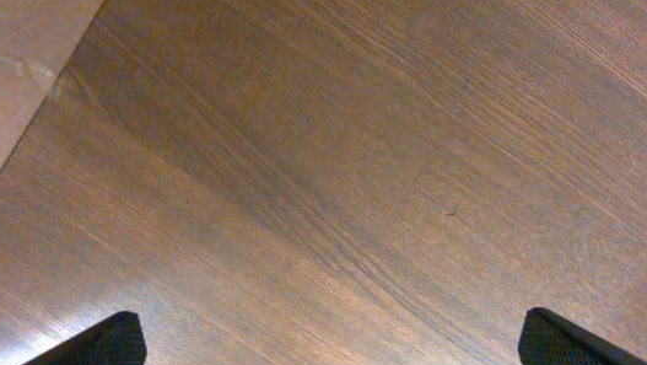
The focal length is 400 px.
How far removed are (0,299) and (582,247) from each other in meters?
0.52

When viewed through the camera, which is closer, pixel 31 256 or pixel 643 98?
pixel 643 98

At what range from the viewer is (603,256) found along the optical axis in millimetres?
335

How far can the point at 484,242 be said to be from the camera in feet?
1.12

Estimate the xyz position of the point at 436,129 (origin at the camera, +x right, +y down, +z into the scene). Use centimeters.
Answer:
(9.7, -4.5, 34.1)

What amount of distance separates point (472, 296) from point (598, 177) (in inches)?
5.90

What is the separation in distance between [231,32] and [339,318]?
268 mm

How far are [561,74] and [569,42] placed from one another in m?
0.03

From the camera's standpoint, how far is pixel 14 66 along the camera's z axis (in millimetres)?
363

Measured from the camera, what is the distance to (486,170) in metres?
0.34

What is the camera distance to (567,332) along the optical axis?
0.249 feet

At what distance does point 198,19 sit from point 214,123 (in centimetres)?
9.2

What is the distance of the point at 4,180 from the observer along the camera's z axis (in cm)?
36.6

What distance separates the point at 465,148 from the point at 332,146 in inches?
4.54

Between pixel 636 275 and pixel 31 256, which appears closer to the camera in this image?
pixel 636 275

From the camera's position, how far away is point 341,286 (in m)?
0.35

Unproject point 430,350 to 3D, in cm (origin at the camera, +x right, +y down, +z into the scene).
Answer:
(9.5, 14.9, 34.6)

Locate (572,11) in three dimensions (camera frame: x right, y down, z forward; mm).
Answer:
(212, -145, 332)

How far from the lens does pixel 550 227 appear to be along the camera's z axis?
33.7 cm

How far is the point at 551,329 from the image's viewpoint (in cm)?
8.1
